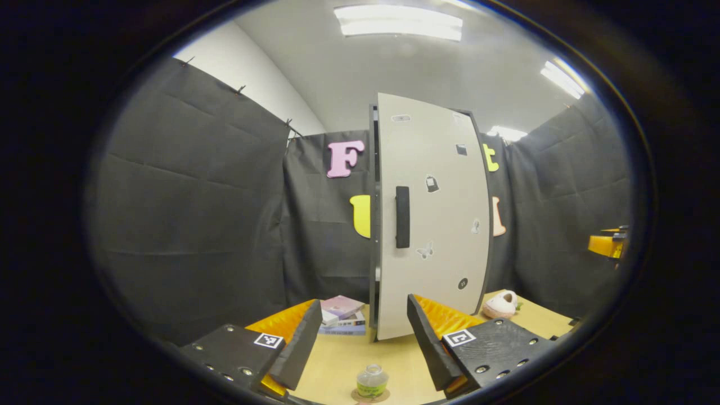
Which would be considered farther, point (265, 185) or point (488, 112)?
point (488, 112)

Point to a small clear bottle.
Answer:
(372, 380)

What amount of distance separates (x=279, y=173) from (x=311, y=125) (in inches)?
79.71

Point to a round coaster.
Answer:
(356, 397)

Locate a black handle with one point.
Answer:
(402, 216)

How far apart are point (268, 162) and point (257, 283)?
93.8 centimetres

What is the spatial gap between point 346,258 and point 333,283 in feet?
0.72

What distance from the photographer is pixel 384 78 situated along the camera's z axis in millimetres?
1968

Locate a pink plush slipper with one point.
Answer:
[500, 304]

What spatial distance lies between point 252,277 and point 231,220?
1.310 ft

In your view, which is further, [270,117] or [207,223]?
[270,117]

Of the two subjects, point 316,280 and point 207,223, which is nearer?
point 207,223

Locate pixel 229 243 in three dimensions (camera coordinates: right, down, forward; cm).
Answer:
(-69.9, 24.0, 76.5)

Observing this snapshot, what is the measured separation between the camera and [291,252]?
1152 mm

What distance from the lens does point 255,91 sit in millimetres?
1349

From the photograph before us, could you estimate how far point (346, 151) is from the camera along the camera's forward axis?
1.36 m

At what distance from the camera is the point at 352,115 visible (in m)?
2.98

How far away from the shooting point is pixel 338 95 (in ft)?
7.94

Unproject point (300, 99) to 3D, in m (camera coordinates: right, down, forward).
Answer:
(-0.944, -1.918, 2.324)

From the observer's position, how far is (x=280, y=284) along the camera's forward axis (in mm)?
1060

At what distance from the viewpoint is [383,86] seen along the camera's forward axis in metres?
2.15
